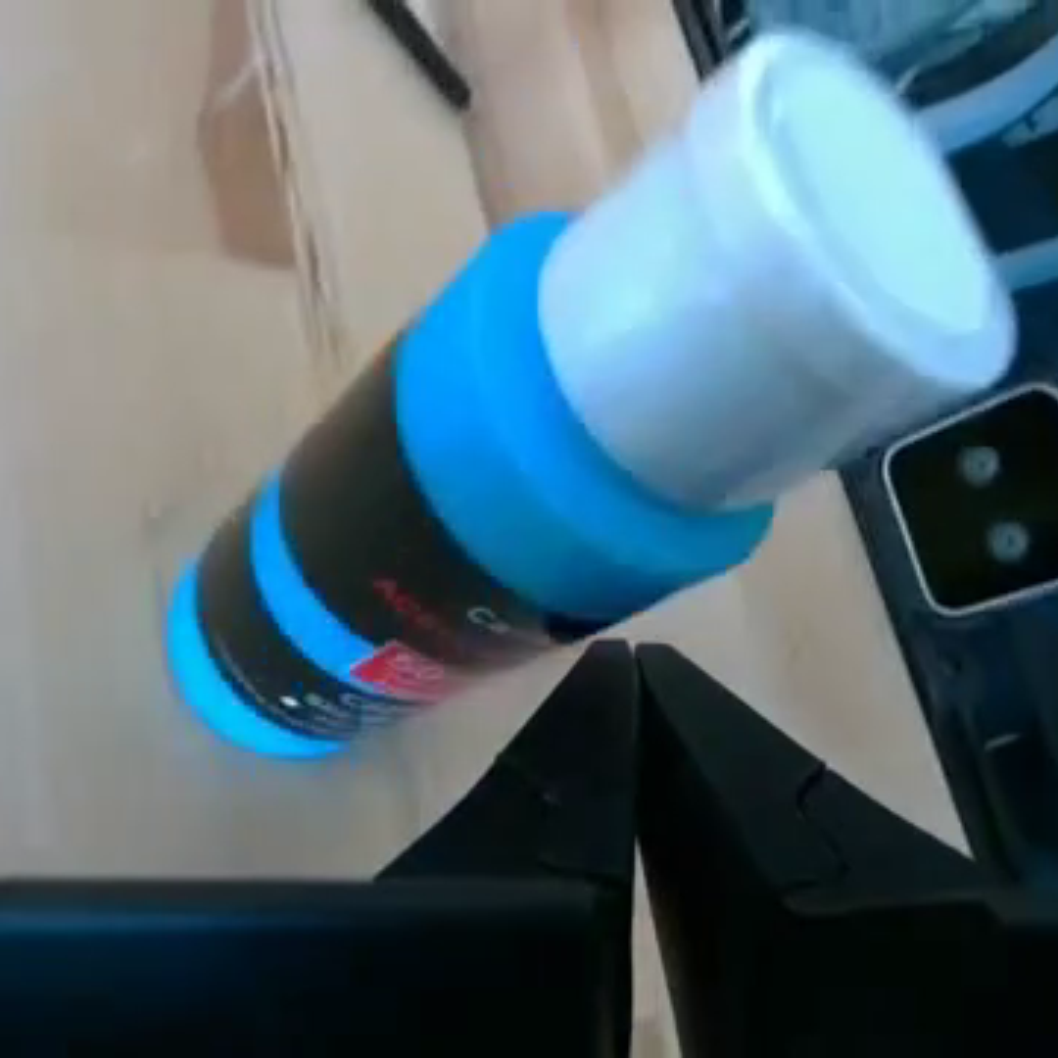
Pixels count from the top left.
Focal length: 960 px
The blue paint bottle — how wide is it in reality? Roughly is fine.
28 mm.
